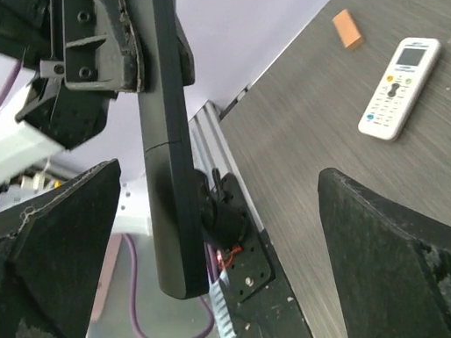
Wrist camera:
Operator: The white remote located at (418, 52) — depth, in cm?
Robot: 44cm
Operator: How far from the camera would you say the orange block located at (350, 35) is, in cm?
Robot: 55cm
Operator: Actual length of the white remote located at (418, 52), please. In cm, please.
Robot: 13cm
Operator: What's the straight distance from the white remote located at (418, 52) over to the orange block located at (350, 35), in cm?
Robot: 12cm
